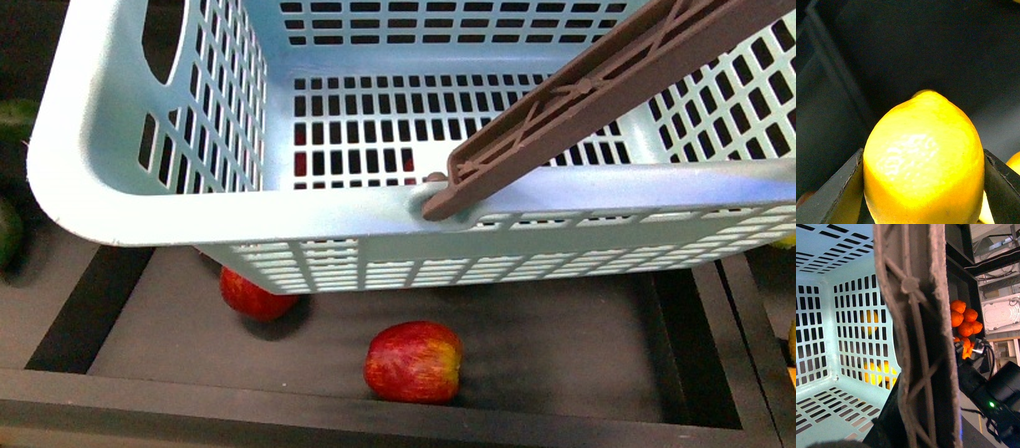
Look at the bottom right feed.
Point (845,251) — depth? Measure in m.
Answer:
Point (845,251) sits about 0.229 m away.
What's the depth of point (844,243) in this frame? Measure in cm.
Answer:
The depth is 20.8 cm.
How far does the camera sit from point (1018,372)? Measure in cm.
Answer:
Somewhere near 34.2 cm.
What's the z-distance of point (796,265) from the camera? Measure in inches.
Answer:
Point (796,265) sits about 9.7 in away.
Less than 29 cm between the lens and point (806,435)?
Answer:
yes
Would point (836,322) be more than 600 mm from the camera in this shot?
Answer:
no
